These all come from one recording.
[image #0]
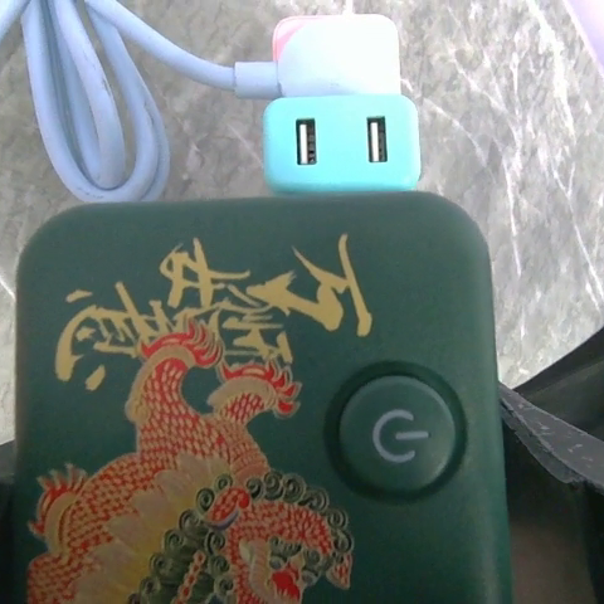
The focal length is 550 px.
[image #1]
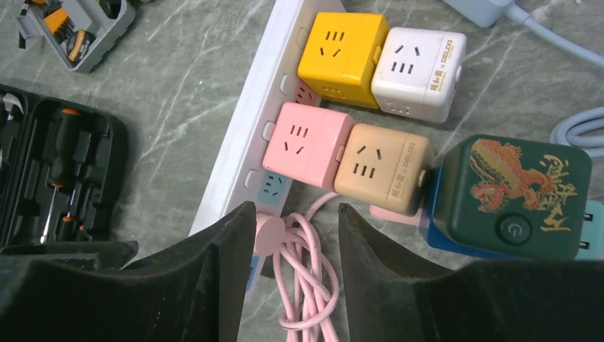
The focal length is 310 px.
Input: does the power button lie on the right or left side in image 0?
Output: right
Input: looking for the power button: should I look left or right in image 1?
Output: right
